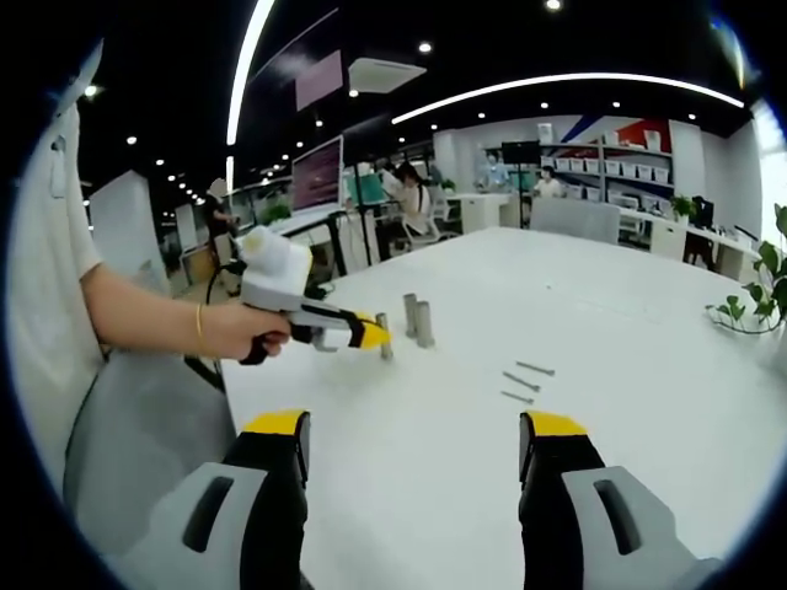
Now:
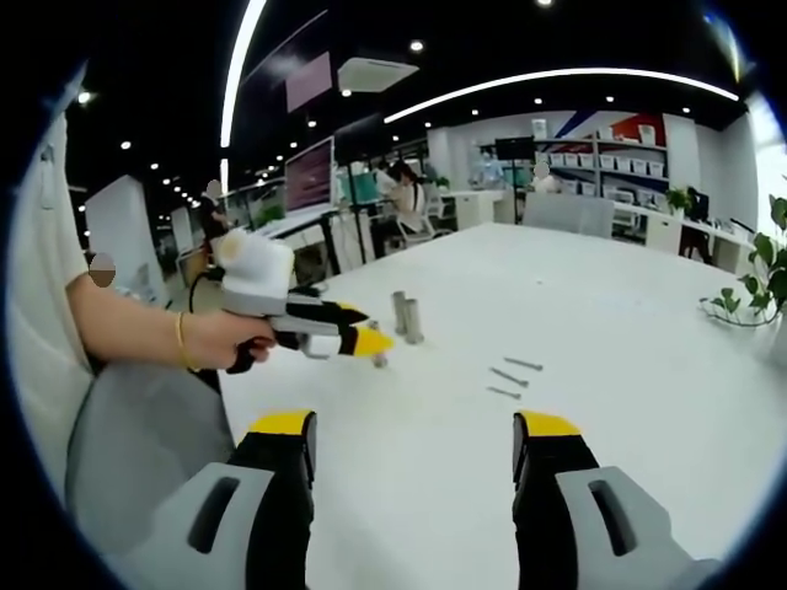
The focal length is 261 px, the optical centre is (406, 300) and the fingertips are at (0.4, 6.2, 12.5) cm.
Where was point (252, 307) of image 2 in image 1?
[270, 301]
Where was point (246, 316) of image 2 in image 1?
[263, 310]
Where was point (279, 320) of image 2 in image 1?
[295, 314]
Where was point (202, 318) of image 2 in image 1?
[221, 311]
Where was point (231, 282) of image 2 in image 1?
[252, 276]
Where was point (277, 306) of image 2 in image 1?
[293, 302]
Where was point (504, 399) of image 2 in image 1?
[516, 404]
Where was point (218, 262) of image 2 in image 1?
[240, 256]
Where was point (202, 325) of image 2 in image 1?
[221, 317]
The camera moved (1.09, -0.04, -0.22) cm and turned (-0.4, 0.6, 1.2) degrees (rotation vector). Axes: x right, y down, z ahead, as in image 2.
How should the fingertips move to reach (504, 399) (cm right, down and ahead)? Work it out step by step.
Match in image 1: (516, 404)
Lens distortion: too large to triangulate
Depth ≈ 25.3 cm
Right of the camera ≈ 10.6 cm
Down from the camera ≈ 10.7 cm
From the fingertips = (right, down, depth) - fingertips = (10.6, 10.7, 25.3) - (0.4, 6.2, 12.5) = (10.2, 4.5, 12.8) cm
Between the fingers? no
